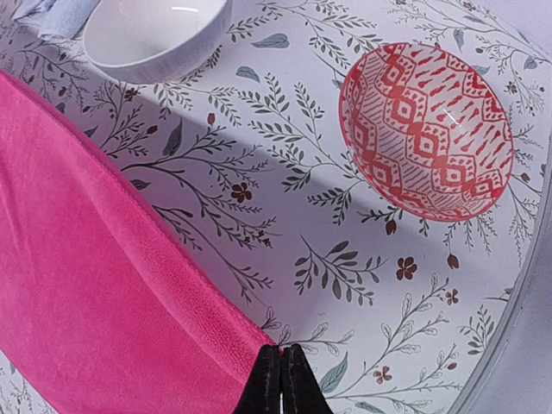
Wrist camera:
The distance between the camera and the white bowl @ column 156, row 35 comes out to 8.2 inches.
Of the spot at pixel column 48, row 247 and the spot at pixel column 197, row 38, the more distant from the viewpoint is the spot at pixel column 48, row 247.
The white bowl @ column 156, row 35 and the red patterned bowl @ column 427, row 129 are 9.1 inches apart.
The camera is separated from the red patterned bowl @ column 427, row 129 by 7.6 inches.
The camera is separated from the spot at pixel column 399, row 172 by 7.4 inches.
